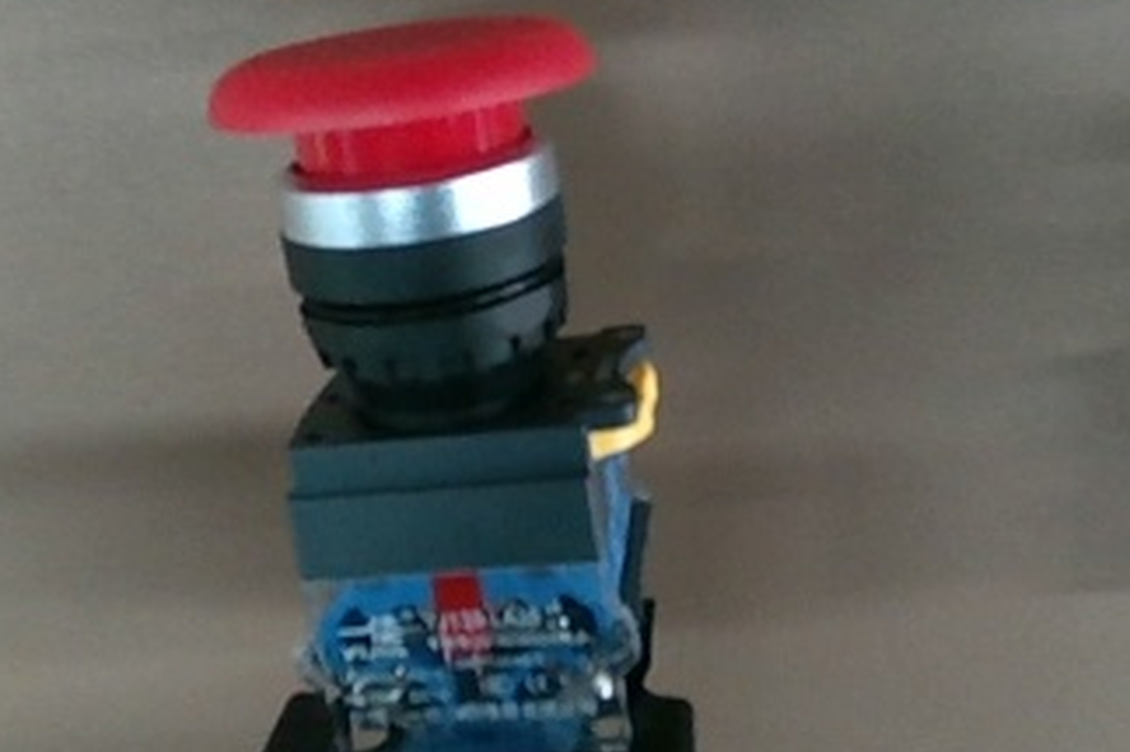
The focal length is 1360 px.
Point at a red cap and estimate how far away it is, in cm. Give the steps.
Pixel: (390, 106)
Opposite edges: (219, 126), (577, 82)
Size in the image = sqrt((577 - 219)**2 + (126 - 82)**2) = 361 px
Physical size ~ 3.9 cm
Depth = focal length * physical size / size in the image = 1360 * 3.9 / 361 = 14.7 cm
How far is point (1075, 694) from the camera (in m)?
0.22
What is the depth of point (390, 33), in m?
0.16
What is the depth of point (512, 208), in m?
0.14
